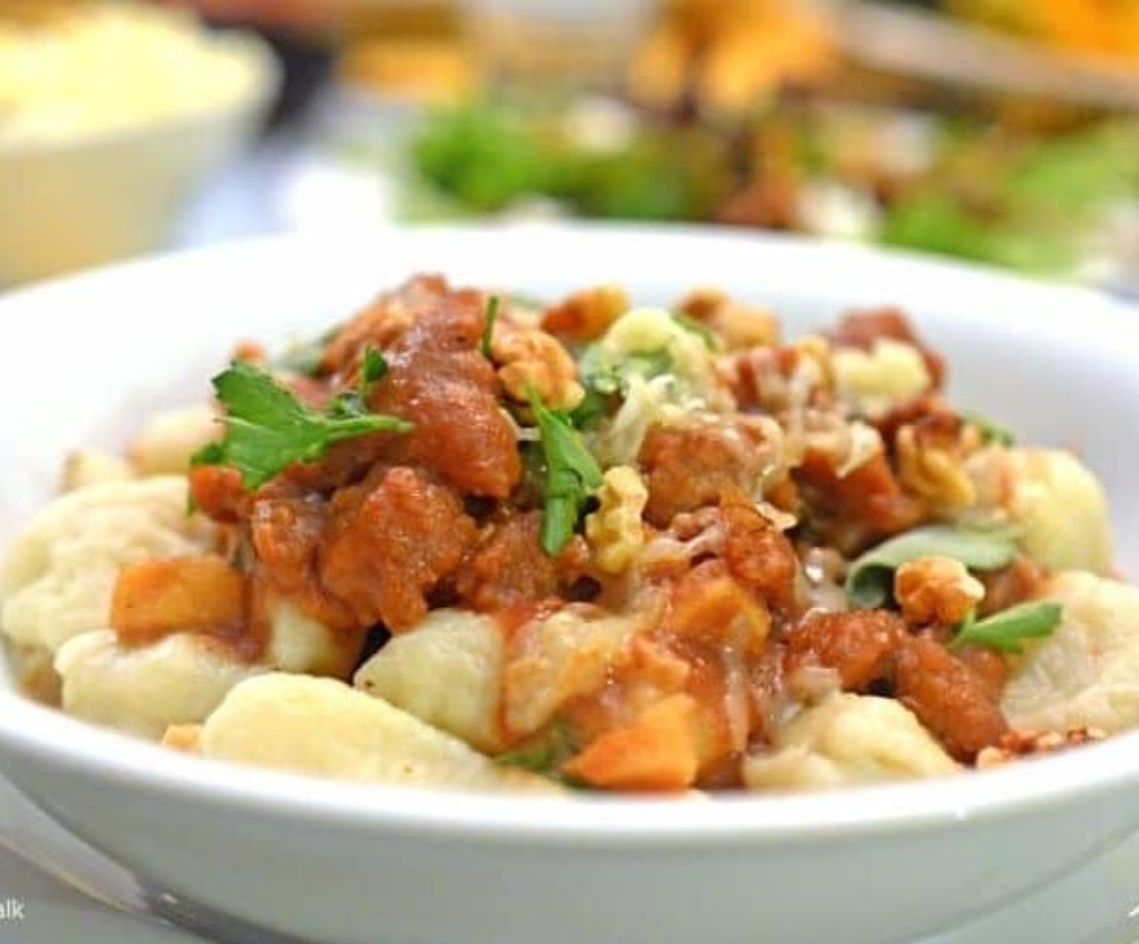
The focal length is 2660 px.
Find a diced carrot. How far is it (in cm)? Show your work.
Location: (644, 751)
Endpoints: (570, 775), (695, 730)
Apparent size = sqrt((695 - 570)^2 + (775 - 730)^2) = 133 px
Physical size ≈ 1.5 cm
Depth = focal length * physical size / apparent size = 2660 * 1.5 / 133 = 30.0 cm
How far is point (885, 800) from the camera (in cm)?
27.7
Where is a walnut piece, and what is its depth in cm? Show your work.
Location: (617, 521)
Endpoints: (608, 572), (627, 466)
Apparent size = sqrt((627 - 608)^2 + (572 - 466)^2) = 108 px
Physical size ≈ 1.4 cm
Depth = focal length * physical size / apparent size = 2660 * 1.4 / 108 = 34.5 cm
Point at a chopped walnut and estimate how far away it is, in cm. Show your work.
Location: (1035, 745)
Endpoints: (978, 756), (1103, 732)
Apparent size = sqrt((1103 - 978)^2 + (756 - 732)^2) = 127 px
Physical size ≈ 1.5 cm
Depth = focal length * physical size / apparent size = 2660 * 1.5 / 127 = 31.4 cm
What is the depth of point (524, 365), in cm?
35.0
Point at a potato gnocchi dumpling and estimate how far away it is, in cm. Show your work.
Location: (344, 739)
Endpoints: (215, 713), (553, 785)
Apparent size = sqrt((553 - 215)^2 + (785 - 713)^2) = 346 px
Physical size ≈ 4.1 cm
Depth = focal length * physical size / apparent size = 2660 * 4.1 / 346 = 31.5 cm
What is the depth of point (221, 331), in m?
0.440
